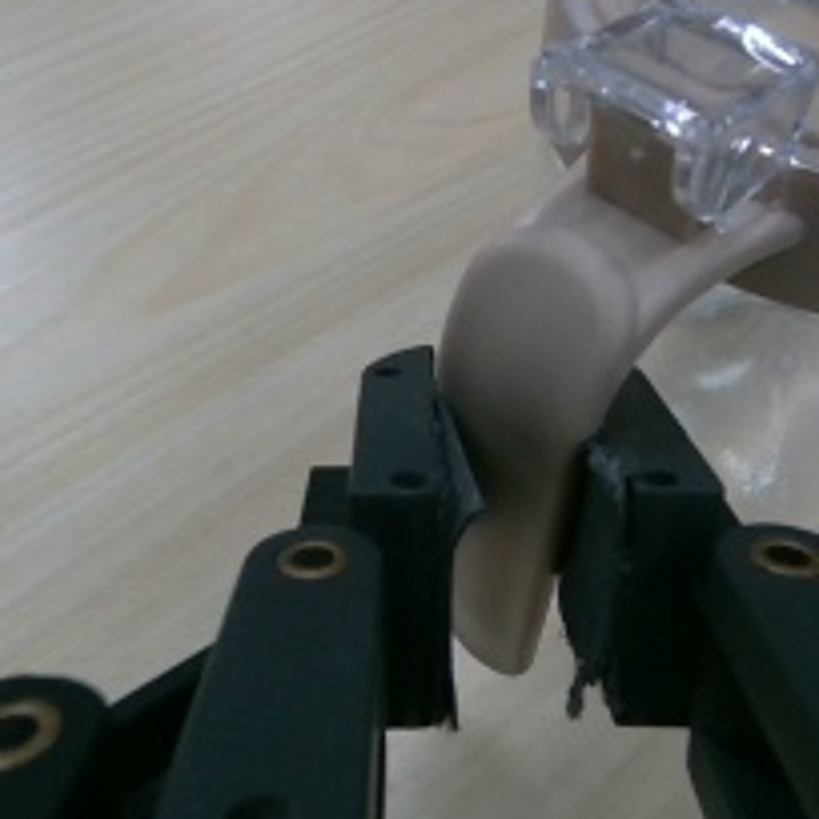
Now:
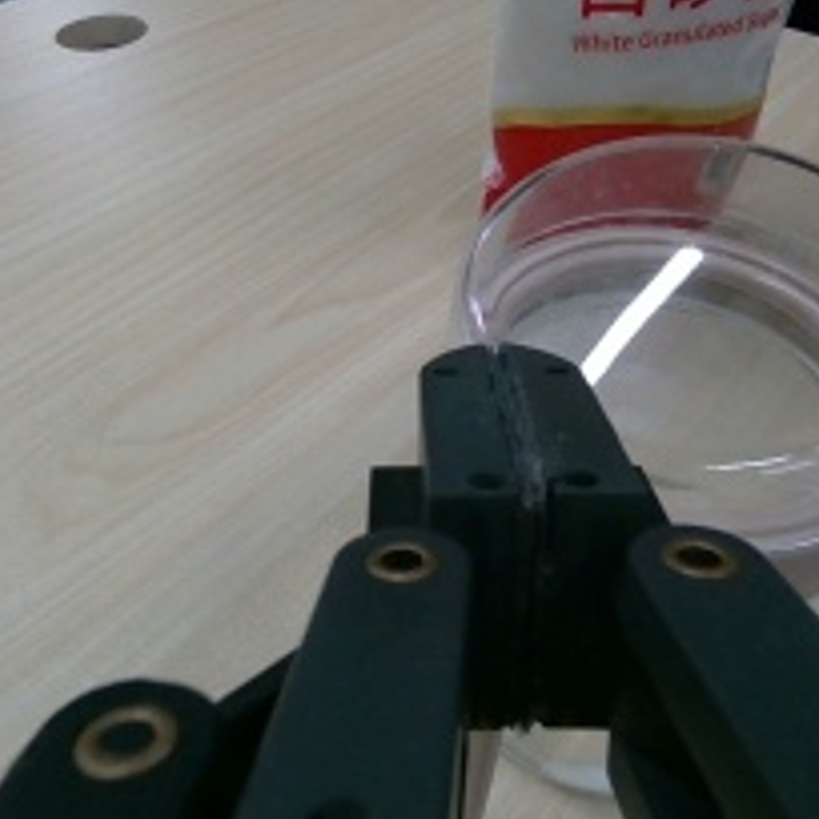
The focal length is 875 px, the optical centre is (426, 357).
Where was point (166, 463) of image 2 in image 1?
[470, 151]
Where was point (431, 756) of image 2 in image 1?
on the gripper
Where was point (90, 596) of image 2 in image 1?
[401, 259]
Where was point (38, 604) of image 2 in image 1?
[347, 260]
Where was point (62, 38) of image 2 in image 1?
out of view
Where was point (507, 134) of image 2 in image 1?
out of view
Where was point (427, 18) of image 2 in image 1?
out of view
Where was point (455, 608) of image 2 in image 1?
on the gripper
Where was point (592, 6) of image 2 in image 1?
out of view
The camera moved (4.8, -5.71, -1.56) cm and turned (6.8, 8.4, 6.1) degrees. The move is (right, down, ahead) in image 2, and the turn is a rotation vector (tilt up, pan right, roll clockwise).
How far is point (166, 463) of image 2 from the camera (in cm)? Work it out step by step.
In image 1: (470, 151)
Lens distortion: small
With the camera's turn undone = (470, 151) rotated by (-6.8, -8.4, -6.1) degrees = (326, 261)
Shift in y = 261 − 463 = -202 px
Pixels from centre = 261 − 357 = -96 px
Depth = (focal length × move down − pixels from centre × move ahead) ÷ shift = (875 × (-5.71) − (-96) × (-1.56)) ÷ (-202) = (-4996.25 − 149.76) ÷ (-202) = -5146.01 ÷ (-202) = 25.5 cm
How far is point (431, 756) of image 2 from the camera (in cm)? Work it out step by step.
In image 1: it moves with the camera, so can't triangulate
Depth by eye ≈ 5.2 cm
